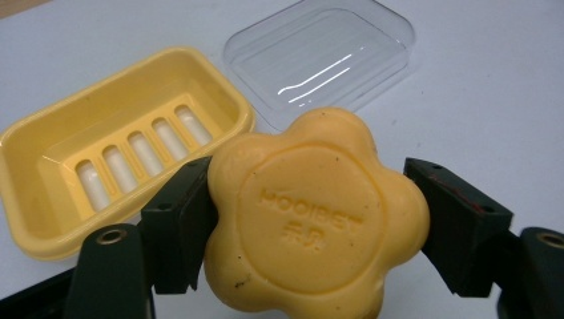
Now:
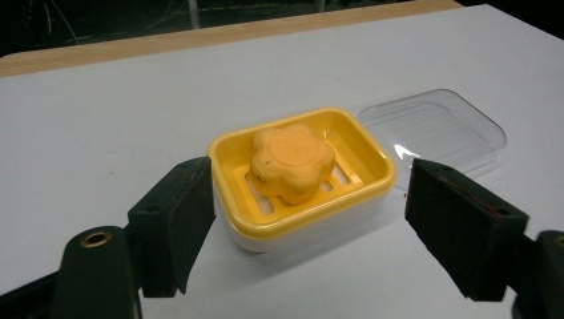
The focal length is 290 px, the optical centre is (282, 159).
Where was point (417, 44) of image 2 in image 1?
out of view
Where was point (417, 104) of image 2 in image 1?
[311, 15]
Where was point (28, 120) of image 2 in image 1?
out of view
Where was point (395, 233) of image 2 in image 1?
hidden
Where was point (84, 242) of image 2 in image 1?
on the gripper
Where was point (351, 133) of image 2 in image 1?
[203, 75]
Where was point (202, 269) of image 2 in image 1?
hidden
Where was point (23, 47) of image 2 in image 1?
out of view
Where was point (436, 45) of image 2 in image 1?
out of view
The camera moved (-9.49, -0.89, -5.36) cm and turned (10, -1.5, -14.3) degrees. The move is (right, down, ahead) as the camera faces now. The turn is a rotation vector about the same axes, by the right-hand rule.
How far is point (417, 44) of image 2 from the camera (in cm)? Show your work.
Same point in image 1: out of view, so can't triangulate
Depth by eye ≈ 42.3 cm
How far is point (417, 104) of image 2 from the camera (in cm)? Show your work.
Same point in image 1: (311, 15)
Lens distortion: small
Without the rotation = (311, 15) rotated by (-10, 1.5, 14.3) degrees = (343, 84)
Disparity in x = 343 - 417 = -74 px
Pixels from centre = 343 - 282 = 61 px
Depth = (focal length * move right - pixels from centre * move ahead) / disparity = (290 * (-9.49) - 61 * (-5.36)) / (-74) = (-2752.1 - (-326.96)) / (-74) = -2425.14 / (-74) = 32.8 cm
